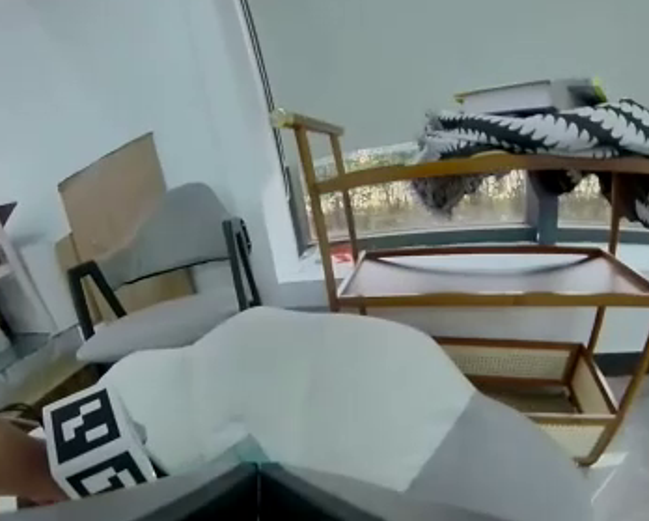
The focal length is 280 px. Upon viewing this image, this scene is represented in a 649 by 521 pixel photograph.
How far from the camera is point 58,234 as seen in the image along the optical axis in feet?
3.73

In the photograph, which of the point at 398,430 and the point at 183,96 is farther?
the point at 183,96

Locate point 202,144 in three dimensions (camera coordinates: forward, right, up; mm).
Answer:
(883, -385, 402)

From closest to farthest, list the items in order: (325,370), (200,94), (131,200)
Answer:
(325,370), (200,94), (131,200)

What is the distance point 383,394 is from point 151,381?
0.39 m

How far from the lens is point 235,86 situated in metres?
0.80

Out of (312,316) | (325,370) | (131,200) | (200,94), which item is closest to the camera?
(325,370)

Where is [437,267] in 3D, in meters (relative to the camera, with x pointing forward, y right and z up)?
(0.727, 0.285, -0.012)

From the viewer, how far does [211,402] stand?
1.312ft

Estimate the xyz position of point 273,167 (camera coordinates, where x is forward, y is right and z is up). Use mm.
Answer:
(1015, -173, 339)

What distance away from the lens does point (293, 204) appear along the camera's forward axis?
1.14 metres

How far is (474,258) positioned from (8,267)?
191.9 centimetres

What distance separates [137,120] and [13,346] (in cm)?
158.1

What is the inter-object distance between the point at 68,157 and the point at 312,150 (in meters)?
1.13

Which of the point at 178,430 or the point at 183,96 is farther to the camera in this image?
the point at 183,96

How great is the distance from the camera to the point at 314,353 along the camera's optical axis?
43.8 cm

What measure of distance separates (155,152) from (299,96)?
54.9cm

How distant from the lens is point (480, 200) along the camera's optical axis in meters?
1.06

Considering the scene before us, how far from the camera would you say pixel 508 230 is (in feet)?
3.36

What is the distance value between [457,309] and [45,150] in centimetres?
192.6

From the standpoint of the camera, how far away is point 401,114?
94.6 centimetres

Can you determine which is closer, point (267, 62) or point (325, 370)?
point (325, 370)

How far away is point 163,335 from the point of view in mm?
537
